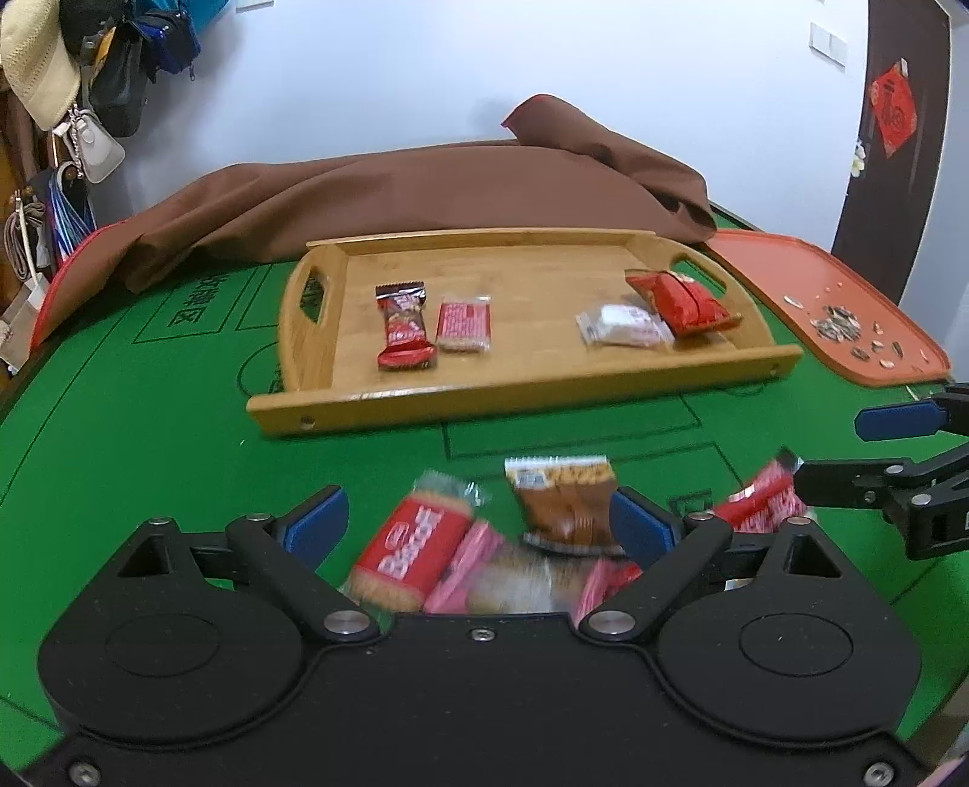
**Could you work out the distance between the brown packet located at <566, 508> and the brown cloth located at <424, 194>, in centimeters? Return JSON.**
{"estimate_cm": 38.1}

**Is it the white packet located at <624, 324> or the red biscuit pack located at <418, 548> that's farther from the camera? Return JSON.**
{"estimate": "white packet"}

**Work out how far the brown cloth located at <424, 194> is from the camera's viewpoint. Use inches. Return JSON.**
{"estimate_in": 17.8}

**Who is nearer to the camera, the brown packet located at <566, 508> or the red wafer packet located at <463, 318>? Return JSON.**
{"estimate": "brown packet"}

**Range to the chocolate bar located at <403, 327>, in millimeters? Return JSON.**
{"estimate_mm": 287}

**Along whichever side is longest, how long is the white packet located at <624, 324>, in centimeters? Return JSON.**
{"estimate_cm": 6.7}

